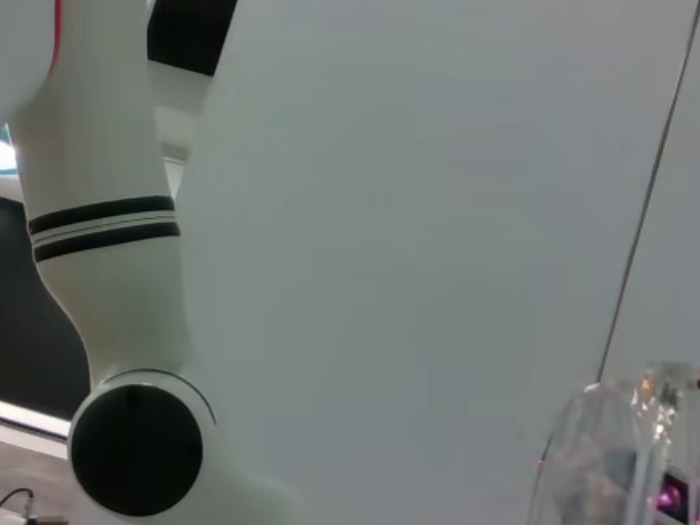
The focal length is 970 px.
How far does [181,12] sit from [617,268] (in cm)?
356.4

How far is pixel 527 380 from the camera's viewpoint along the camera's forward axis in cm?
78.7

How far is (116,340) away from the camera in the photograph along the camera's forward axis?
44.8 cm

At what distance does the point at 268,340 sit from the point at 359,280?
0.090 metres

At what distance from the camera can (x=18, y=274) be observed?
4741mm

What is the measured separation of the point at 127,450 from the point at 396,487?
384 millimetres

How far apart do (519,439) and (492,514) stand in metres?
0.063

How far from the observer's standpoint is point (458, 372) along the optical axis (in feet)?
2.589

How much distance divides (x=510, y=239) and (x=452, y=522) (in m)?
0.234

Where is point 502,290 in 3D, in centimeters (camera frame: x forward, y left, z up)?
(79.9, -12.5, -2.3)

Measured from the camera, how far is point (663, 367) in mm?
786

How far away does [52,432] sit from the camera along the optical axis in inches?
186.82

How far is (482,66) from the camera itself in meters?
0.831

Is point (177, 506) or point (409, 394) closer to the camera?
point (177, 506)

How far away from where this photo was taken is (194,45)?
4081 mm

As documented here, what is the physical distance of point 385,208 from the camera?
0.814m

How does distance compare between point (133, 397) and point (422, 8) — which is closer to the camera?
point (133, 397)

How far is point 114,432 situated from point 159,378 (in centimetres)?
3.1

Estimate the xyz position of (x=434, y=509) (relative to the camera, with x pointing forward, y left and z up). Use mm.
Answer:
(772, -68, -197)

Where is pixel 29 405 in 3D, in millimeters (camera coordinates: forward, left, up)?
(4652, 1548, -694)

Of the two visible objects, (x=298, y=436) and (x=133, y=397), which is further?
(x=298, y=436)
